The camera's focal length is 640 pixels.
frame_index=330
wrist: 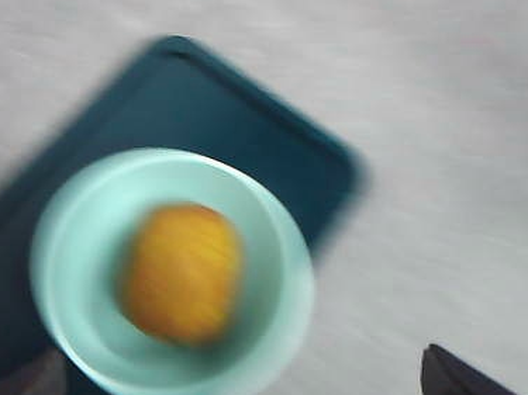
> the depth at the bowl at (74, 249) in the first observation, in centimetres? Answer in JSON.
{"result_cm": 30.9}
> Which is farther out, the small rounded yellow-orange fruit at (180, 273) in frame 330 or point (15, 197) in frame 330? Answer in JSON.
{"result": "point (15, 197) in frame 330"}
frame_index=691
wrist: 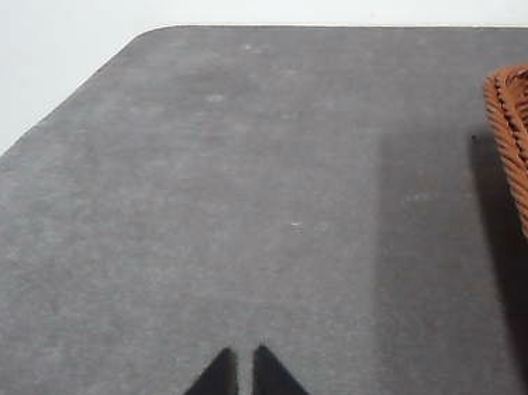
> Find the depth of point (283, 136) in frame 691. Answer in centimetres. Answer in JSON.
{"result_cm": 47.7}
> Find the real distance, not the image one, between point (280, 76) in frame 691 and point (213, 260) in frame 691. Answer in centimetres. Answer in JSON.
{"result_cm": 29.3}
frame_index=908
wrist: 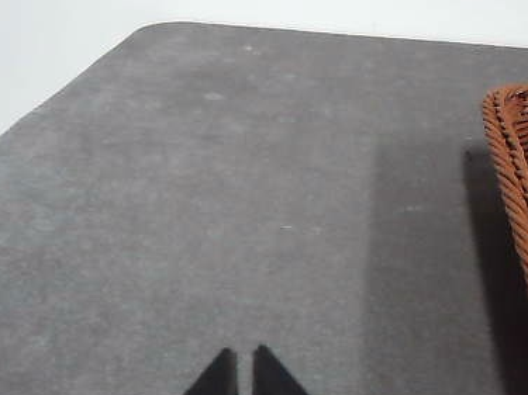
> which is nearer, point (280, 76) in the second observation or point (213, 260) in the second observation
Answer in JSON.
{"result": "point (213, 260) in the second observation"}
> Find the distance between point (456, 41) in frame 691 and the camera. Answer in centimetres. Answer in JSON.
{"result_cm": 66.4}
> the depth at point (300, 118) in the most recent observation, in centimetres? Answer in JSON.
{"result_cm": 51.0}
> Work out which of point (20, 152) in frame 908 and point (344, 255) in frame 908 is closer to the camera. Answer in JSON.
{"result": "point (344, 255) in frame 908"}
